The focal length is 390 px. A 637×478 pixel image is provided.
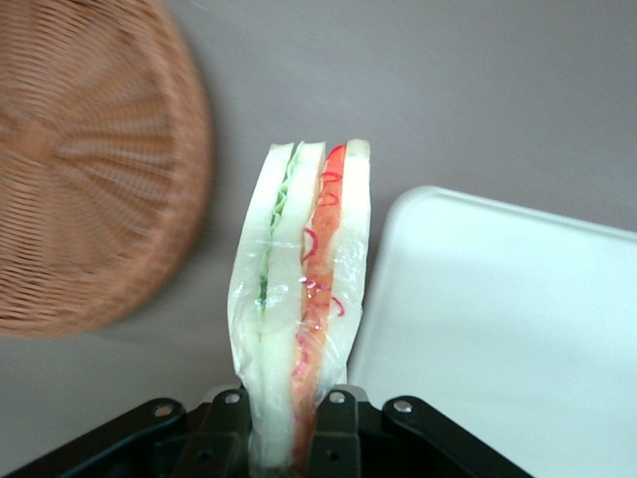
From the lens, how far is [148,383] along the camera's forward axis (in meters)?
0.358

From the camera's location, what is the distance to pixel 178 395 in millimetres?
360

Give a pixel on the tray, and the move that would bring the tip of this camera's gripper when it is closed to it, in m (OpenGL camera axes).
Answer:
[518, 339], offset (0.186, -0.031, -0.176)

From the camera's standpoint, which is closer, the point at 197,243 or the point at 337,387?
the point at 337,387

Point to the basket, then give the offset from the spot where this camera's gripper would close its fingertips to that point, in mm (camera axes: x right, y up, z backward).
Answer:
(85, 168), offset (-175, 112, -140)

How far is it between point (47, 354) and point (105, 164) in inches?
7.50

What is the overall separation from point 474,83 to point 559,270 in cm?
17.3

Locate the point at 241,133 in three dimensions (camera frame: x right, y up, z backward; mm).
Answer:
(-65, 89, -312)

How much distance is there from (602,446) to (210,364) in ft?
1.213

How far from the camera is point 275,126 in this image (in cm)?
31.1

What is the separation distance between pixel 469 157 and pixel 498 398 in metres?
0.219

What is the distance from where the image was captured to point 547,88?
0.303 metres

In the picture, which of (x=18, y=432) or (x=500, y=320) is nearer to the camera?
(x=500, y=320)

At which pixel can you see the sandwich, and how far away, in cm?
(304,299), 13.5 cm

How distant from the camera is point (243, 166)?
316 mm

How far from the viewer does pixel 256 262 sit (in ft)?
0.470

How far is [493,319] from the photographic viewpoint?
13.28 inches

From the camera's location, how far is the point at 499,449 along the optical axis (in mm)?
360

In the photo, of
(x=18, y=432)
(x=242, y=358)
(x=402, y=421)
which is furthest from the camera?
(x=18, y=432)

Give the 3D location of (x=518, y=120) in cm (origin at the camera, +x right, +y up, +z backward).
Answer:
(15.8, 9.9, -30.8)
